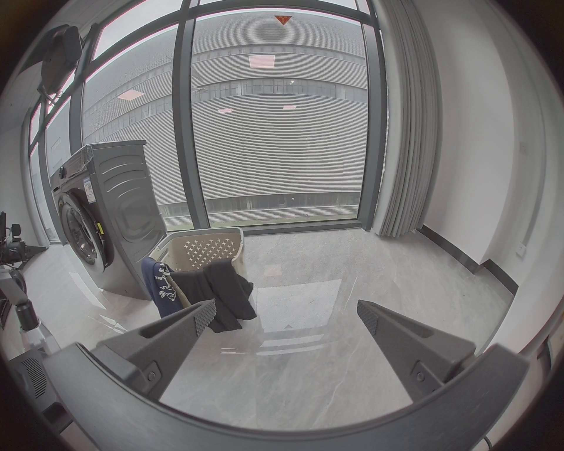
range delta the spot at (165,109) minus the spot at (279,365) (m) ... 0.37
the spot at (376,202) camera range (m) ... 1.20
3D distance between the spot at (351,357) and the spot at (376,202) (m) ... 1.17
distance camera to the spot at (351,357) (m) ... 0.44
